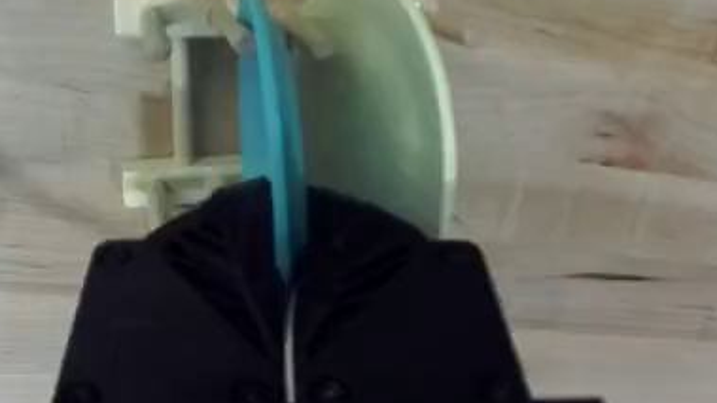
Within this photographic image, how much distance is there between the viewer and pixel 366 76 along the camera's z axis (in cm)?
22.0

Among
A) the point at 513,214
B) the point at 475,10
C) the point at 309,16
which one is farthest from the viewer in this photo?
the point at 513,214

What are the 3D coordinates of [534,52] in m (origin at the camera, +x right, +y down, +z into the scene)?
(0.077, -0.066, 0.312)

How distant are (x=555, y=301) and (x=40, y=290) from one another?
0.249 metres

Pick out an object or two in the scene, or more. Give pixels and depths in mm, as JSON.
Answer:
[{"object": "dish rack", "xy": [180, 103], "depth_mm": 262}]

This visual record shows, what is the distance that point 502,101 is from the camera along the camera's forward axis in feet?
1.040

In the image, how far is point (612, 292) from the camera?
0.380 meters

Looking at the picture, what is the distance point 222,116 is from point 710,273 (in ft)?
0.913

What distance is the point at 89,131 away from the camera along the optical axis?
265 millimetres

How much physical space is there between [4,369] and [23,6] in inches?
6.21

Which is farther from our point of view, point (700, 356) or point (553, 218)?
point (700, 356)

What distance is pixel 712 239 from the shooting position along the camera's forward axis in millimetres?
387

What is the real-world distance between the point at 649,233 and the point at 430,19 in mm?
169

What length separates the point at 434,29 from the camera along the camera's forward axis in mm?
294

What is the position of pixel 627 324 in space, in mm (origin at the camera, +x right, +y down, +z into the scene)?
(141, 64, 392)

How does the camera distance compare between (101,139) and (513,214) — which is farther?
(513,214)

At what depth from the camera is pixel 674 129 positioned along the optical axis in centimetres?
35.2

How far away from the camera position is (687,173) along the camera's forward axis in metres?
0.365
